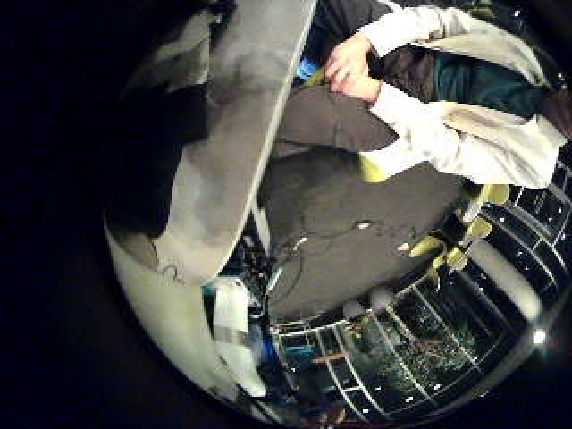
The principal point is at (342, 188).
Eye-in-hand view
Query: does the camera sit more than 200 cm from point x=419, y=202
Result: no
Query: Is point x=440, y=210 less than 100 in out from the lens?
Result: yes
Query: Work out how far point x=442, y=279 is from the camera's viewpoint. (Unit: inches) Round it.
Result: 110
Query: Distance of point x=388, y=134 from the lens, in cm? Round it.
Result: 31
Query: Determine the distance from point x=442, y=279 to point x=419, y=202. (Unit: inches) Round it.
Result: 132
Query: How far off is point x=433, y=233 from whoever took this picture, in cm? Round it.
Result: 213
